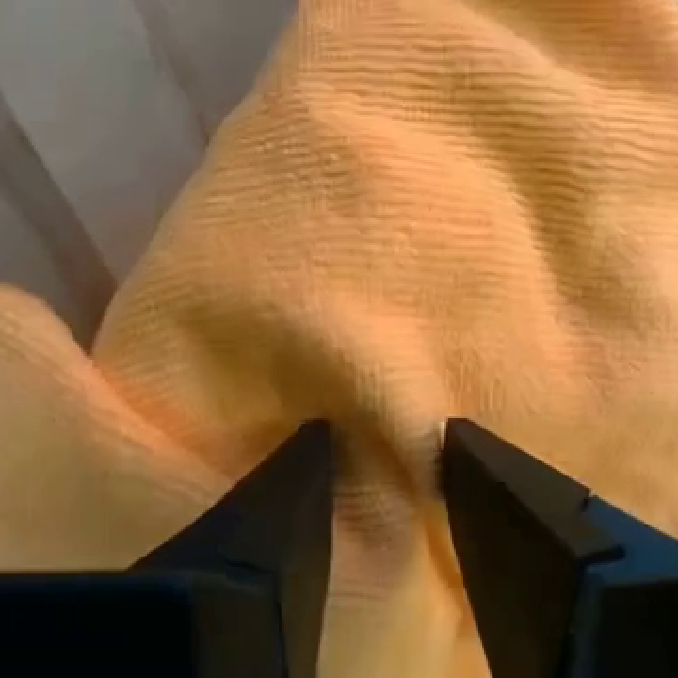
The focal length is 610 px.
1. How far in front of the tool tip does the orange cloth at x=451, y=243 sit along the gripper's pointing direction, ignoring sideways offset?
1.2 cm
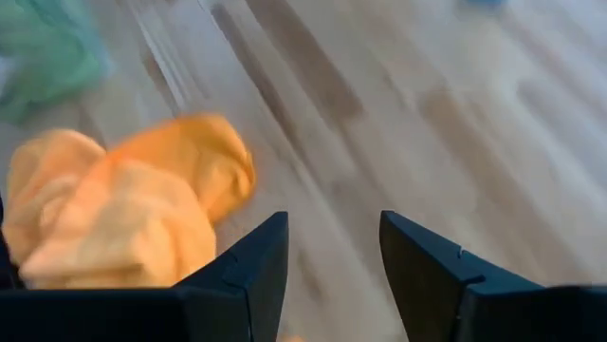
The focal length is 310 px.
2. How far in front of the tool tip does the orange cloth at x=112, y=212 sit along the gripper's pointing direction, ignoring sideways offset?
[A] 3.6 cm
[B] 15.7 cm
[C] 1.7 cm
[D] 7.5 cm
B
